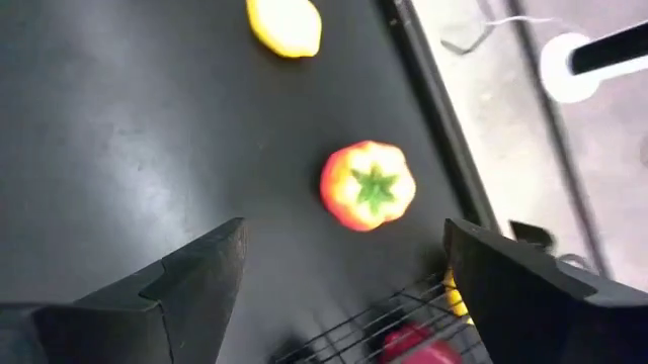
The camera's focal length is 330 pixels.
- Which way in the image, up or down, should the robot move the lemon at 286,24 to put it at the red-orange tomato at 369,186?
- down
- Is the gripper on the left-hand side of the red-orange tomato at 369,186?
- yes
- Holding the gripper in place, would the lemon at 286,24 need a rightward shift to come in line with it?
- yes
